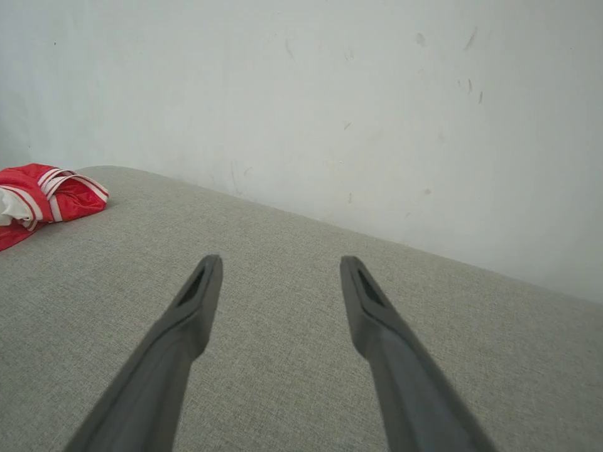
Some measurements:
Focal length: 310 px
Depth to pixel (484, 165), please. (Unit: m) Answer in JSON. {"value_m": 0.472}
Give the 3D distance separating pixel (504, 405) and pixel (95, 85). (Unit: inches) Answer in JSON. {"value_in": 37.4}
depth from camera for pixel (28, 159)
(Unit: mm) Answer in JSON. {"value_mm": 1023}
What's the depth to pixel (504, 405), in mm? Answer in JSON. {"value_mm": 244}
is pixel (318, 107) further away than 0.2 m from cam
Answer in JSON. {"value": true}
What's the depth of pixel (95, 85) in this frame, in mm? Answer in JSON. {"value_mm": 721}
